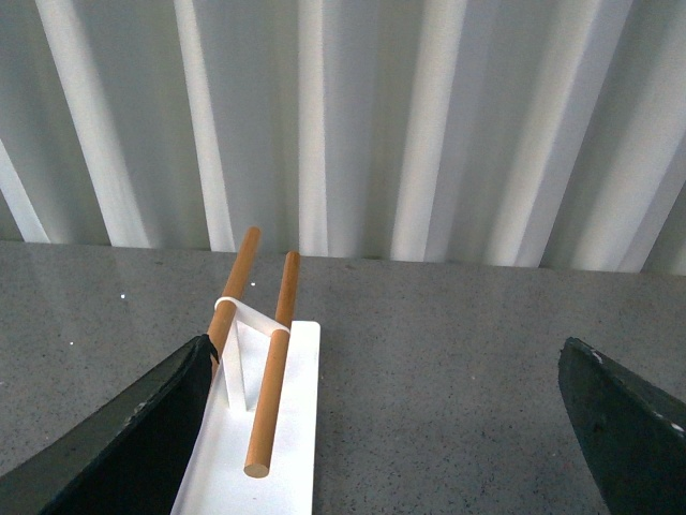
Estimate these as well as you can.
I'd like to know how much farther pixel (x=348, y=91) is than pixel (x=653, y=446) from where the camera is. I need it in millimeters. Don't use digits.
Four hundred fifty-eight millimetres
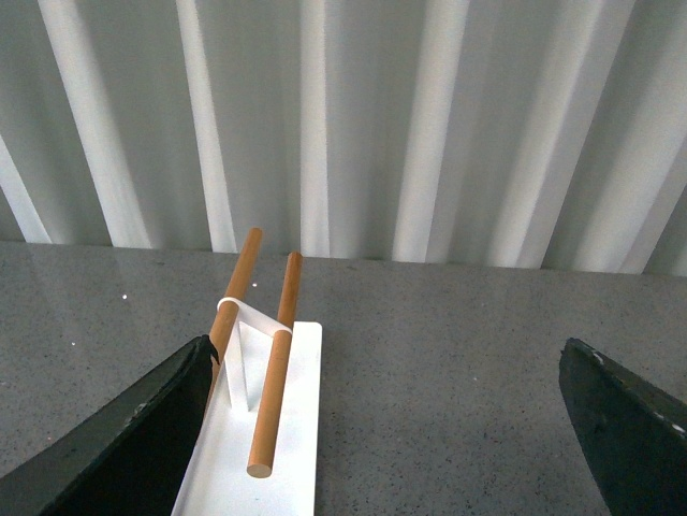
I'd like to know how much farther pixel (x=332, y=80) is than pixel (x=350, y=501) from where the camera is. I need it in millimeters. Don't use digits.
One hundred seventy millimetres
